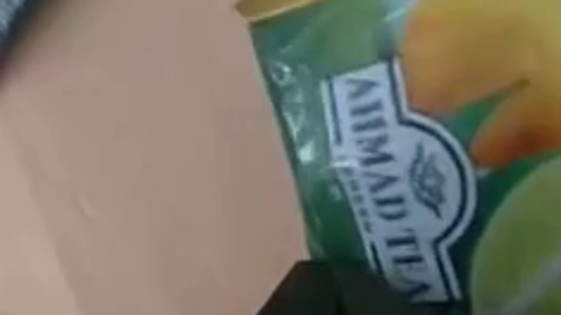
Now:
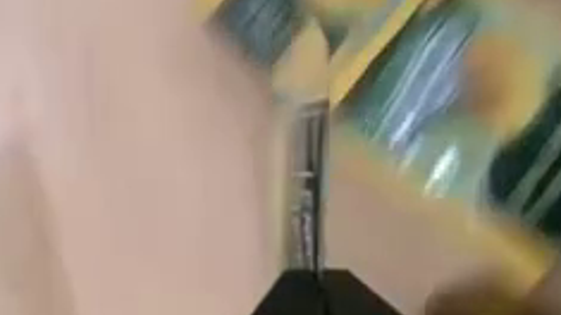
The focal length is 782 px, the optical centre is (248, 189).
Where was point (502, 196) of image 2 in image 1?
out of view
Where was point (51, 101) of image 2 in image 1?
out of view
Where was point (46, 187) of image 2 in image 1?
out of view
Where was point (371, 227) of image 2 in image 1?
out of view
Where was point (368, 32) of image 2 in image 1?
out of view
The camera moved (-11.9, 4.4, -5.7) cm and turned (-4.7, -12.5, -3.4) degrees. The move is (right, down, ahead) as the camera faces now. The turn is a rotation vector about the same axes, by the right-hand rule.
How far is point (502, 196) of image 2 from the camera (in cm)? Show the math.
In image 1: out of view, so can't triangulate
Depth by eye ≈ 21.2 cm
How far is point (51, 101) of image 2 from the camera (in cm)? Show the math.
In image 1: out of view, so can't triangulate
Depth by eye ≈ 31.0 cm
